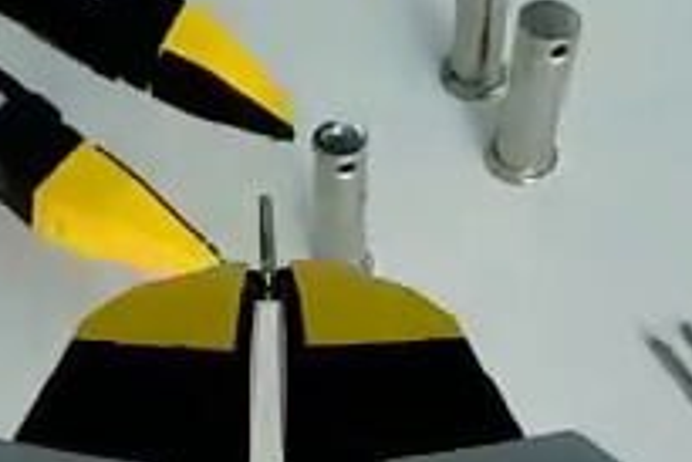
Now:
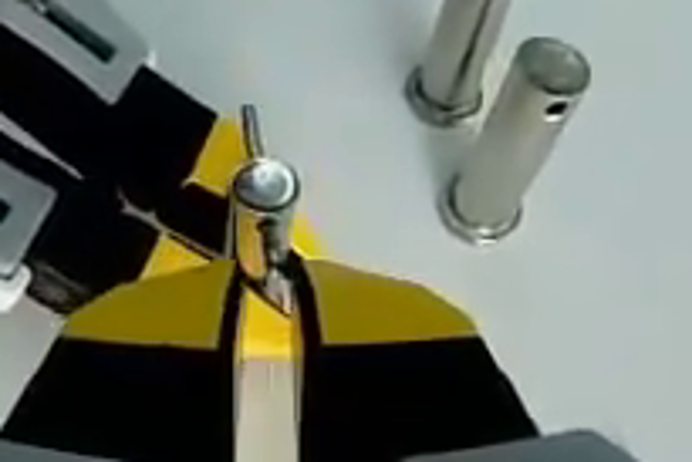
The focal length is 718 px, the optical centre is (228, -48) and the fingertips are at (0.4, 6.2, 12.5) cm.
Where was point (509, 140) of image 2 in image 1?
[529, 89]
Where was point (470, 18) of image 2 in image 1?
[480, 5]
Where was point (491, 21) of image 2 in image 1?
[497, 3]
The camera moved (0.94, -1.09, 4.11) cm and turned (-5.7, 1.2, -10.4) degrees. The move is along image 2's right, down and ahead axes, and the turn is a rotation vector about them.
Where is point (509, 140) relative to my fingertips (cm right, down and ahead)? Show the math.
In image 1: (529, 89)
Lens distortion: large, but it has little effect on this depth
Corrected for the turn = (529, 89) rotated by (5.7, -1.2, 10.4) degrees = (484, 65)
Disparity in y = 65 - 140 = -75 px
Pixels from centre = 65 - (-48) = 113 px
Depth = (focal length * move down - pixels from centre * move ahead) / disparity = (718 * (-1.09) - 113 * 4.11) / (-75) = (-782.62 - 464.43) / (-75) = -1247.05 / (-75) = 16.6 cm
Right of the camera ~ 7.1 cm
Down from the camera ~ 4.8 cm
From the fingertips = (right, down, depth) - fingertips = (7.1, 4.8, 16.6) - (0.4, 6.2, 12.5) = (6.7, -1.4, 4.1) cm
Between the fingers? no
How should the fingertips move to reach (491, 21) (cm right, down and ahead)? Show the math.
In image 1: (497, 3)
Lens distortion: large, but it has little effect on this depth
Corrected for the turn = (497, 3) rotated by (5.7, -1.2, 10.4) degrees = (472, -22)
Disparity in y = -22 - 21 = -43 px
Pixels from centre = -22 - (-48) = 26 px
Depth = (focal length * move down - pixels from centre * move ahead) / disparity = (718 * (-1.09) - 26 * 4.11) / (-43) = (-782.62 - 106.86) / (-43) = -889.48 / (-43) = 20.7 cm
Right of the camera ~ 8.0 cm
Down from the camera ~ 2.1 cm
From the fingertips = (right, down, depth) - fingertips = (8.0, 2.1, 20.7) - (0.4, 6.2, 12.5) = (7.6, -4.1, 8.2) cm
Between the fingers? no
